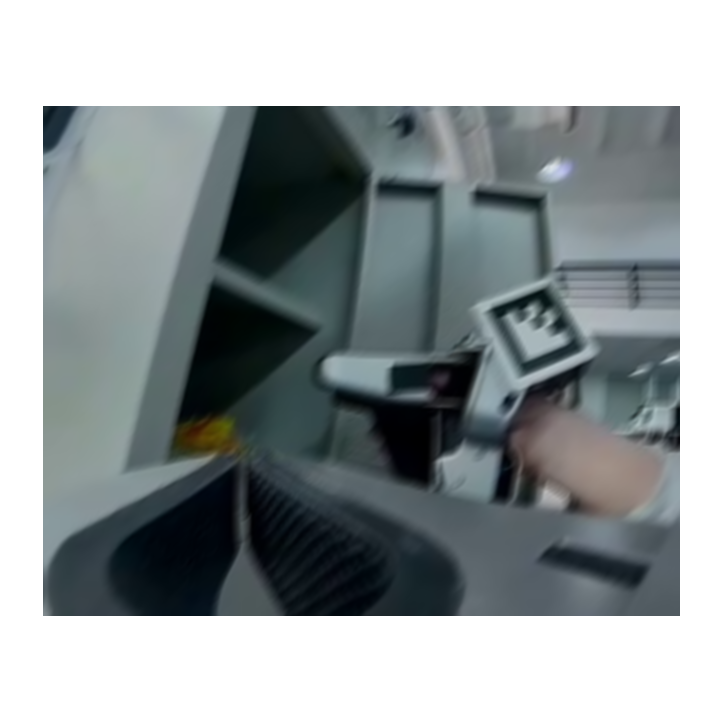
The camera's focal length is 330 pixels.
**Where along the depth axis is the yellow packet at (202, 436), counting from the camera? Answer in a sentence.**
Along the camera's viewing axis, the yellow packet at (202, 436) is 39.4 cm out.

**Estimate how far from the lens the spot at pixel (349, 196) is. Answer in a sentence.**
Relative to the camera, the spot at pixel (349, 196) sits at a depth of 47.6 cm.

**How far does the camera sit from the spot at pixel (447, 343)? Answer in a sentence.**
The distance between the lens and the spot at pixel (447, 343) is 42.7 cm.

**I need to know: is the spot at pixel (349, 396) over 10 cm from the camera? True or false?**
True.

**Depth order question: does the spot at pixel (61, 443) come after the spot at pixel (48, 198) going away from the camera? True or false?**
False.

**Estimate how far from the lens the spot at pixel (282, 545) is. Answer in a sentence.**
The camera depth at the spot at pixel (282, 545) is 9.6 cm.

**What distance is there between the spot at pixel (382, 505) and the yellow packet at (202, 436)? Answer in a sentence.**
The Euclidean distance from the spot at pixel (382, 505) to the yellow packet at (202, 436) measures 37.4 cm.

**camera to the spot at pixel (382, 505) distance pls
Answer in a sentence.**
In this image, the depth of the spot at pixel (382, 505) is roughly 8.4 cm.

